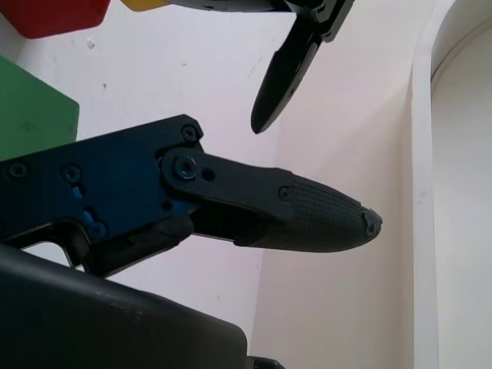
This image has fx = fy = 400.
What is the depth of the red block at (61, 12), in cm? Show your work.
True size ~ 4.9 cm
Opposite edges: (2, 12), (105, 12)
Size in the image = 105 - 2 = 103 px
Depth = focal length * true size / size in the image = 400 * 4.9 / 103 = 19.0 cm
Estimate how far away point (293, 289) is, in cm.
79.6
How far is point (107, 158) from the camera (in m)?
0.086
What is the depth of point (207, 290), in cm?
45.9
